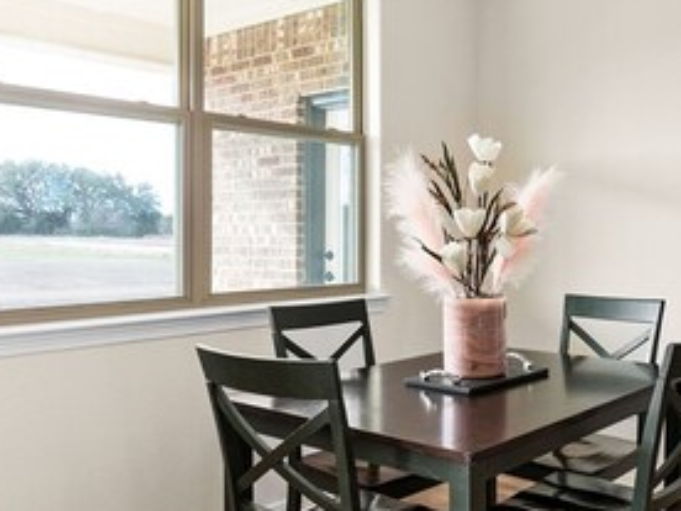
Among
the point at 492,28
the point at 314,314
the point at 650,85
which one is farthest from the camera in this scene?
the point at 492,28

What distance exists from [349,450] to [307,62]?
2.24 meters

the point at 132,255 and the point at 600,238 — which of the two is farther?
the point at 600,238

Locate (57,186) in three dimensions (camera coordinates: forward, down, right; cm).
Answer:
(279, -23, -91)

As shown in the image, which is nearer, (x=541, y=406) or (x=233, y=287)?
(x=541, y=406)

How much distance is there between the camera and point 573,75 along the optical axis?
372cm

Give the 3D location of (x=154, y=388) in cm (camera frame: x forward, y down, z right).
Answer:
(291, 46, -62)

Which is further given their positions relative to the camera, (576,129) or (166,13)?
(576,129)

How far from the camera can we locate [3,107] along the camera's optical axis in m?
2.66

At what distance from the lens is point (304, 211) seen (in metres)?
3.53

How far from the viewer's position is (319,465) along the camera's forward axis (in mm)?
2412

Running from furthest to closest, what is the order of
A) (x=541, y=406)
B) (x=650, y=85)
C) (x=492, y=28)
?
(x=492, y=28) > (x=650, y=85) > (x=541, y=406)

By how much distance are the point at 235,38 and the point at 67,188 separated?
923 mm

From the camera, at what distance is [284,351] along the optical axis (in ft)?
8.94

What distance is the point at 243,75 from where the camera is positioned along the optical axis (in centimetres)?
328

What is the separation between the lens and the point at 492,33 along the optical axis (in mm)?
4068

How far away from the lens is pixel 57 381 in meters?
2.67

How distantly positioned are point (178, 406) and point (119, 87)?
3.77ft

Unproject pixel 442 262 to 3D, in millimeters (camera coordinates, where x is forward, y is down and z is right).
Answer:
(2168, 20, 291)

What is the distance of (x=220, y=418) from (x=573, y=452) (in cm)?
117

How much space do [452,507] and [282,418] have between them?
445 millimetres

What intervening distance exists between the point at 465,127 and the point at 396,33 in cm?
65

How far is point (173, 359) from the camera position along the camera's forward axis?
2961 millimetres
